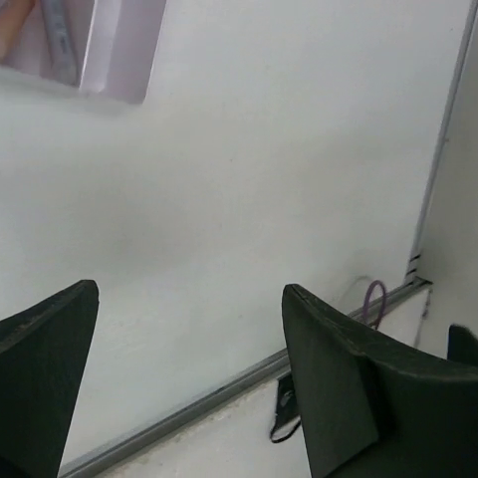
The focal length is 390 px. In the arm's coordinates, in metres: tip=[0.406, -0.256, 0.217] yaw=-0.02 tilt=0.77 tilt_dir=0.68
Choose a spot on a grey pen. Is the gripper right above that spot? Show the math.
Grey pen: at (59, 35)
Where the gripper would land: (44, 185)
Offset right in the image ≈ -0.002 m
Offset up in the image ≈ 0.093 m
Image right, in the arm's axes = (cos(yaw), sin(yaw)) = (cos(-0.02), sin(-0.02)) = (1.000, -0.020)
Image up, in the arm's axes = (-sin(yaw), cos(yaw)) = (0.020, 1.000)
Move = offset right · image right + offset up · image up = -0.002 · (1.000, -0.020) + 0.093 · (0.020, 1.000) = (0.000, 0.093) m
Target = tip + move = (0.406, -0.256) + (0.000, 0.093) = (0.406, -0.163) m
Length of the move = √(0.000² + 0.093²) = 0.093 m
Lined up (within 0.02 m)? 0.093 ≥ 0.02, so no
